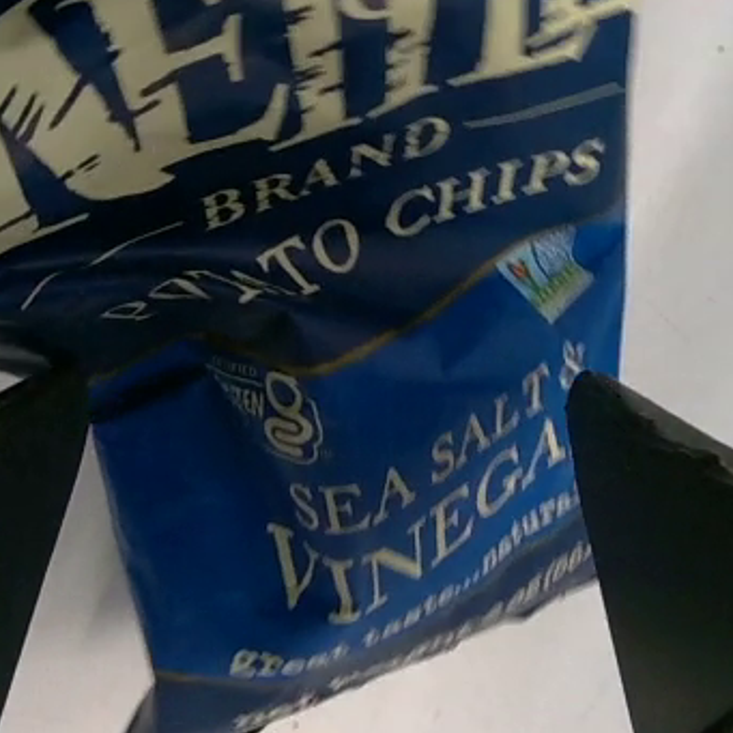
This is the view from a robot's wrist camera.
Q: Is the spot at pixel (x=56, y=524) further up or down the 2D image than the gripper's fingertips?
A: Down.
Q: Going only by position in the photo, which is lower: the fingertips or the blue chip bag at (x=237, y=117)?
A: The fingertips.
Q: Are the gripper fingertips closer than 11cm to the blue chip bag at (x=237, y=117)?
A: Yes.
